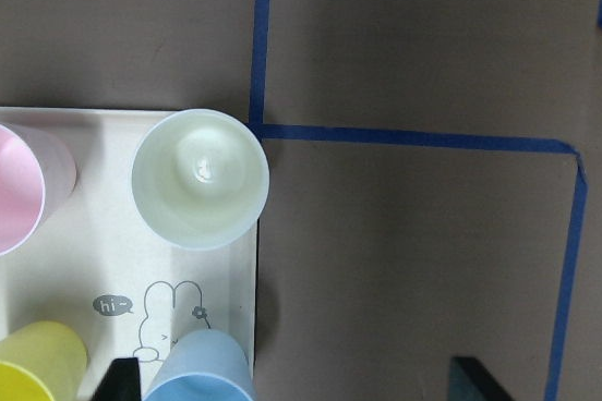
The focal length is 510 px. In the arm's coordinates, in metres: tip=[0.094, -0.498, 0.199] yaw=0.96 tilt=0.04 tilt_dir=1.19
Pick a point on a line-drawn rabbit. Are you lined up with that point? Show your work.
Line-drawn rabbit: at (170, 324)
Where the gripper would land: (269, 235)
Offset right in the picture ≈ -0.075 m
Offset up in the picture ≈ -0.064 m
Picture right, in the arm's axes = (cos(yaw), sin(yaw)) = (cos(0.96), sin(0.96)) = (0.574, 0.819)
Picture up, in the arm's axes = (-sin(yaw), cos(yaw)) = (-0.819, 0.574)
Move = offset right · picture right + offset up · picture up = -0.075 · (0.574, 0.819) + (-0.064) · (-0.819, 0.574) = (0.009, -0.098) m
New position = tip + move = (0.094, -0.498) + (0.009, -0.098) = (0.103, -0.596) m
Distance to move = √(0.009² + (-0.098)²) = 0.098 m
Lined up (within 0.02 m)? 0.098 ≥ 0.02, so no
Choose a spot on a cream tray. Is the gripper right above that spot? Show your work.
Cream tray: at (236, 288)
Where the gripper would land: (269, 235)
Offset right in the picture ≈ -0.026 m
Offset up in the picture ≈ -0.038 m
Picture right, in the arm's axes = (cos(yaw), sin(yaw)) = (cos(0.96), sin(0.96)) = (0.574, 0.819)
Picture up, in the arm's axes = (-sin(yaw), cos(yaw)) = (-0.819, 0.574)
Move = offset right · picture right + offset up · picture up = -0.026 · (0.574, 0.819) + (-0.038) · (-0.819, 0.574) = (0.016, -0.043) m
New position = tip + move = (0.094, -0.498) + (0.016, -0.043) = (0.110, -0.541) m
Distance to move = √(0.016² + (-0.043)²) = 0.046 m
Lined up (within 0.02 m)? 0.046 ≥ 0.02, so no
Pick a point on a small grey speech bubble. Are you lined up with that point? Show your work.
Small grey speech bubble: at (110, 304)
Where the gripper would land: (269, 235)
Offset right in the picture ≈ -0.117 m
Offset up in the picture ≈ -0.048 m
Picture right, in the arm's axes = (cos(yaw), sin(yaw)) = (cos(0.96), sin(0.96)) = (0.574, 0.819)
Picture up, in the arm's axes = (-sin(yaw), cos(yaw)) = (-0.819, 0.574)
Move = offset right · picture right + offset up · picture up = -0.117 · (0.574, 0.819) + (-0.048) · (-0.819, 0.574) = (-0.028, -0.123) m
New position = tip + move = (0.094, -0.498) + (-0.028, -0.123) = (0.066, -0.621) m
Distance to move = √((-0.028)² + (-0.123)²) = 0.126 m
Lined up (within 0.02 m)? 0.126 ≥ 0.02, so no
